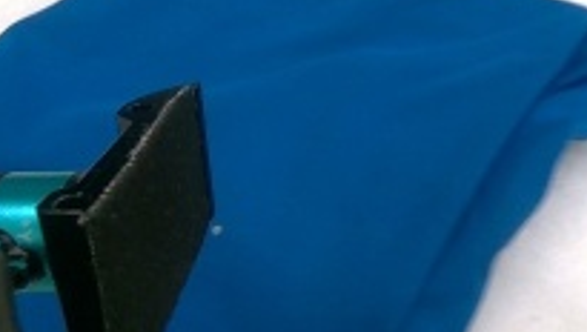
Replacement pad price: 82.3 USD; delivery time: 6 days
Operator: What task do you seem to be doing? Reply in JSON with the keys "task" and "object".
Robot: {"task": "possibly handling or folding fabric", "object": "blue cloth"}
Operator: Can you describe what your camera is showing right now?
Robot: A black gripper finger with a teal metallic part behind it is in front of a blue cloth lying on a white surface.
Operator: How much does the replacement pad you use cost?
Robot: 82.3 USD
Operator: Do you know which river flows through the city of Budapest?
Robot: The Danube flows through Budapest.
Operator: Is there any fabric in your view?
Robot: Yes, there is.
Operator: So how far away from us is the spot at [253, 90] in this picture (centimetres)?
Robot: 20.1 centimeters
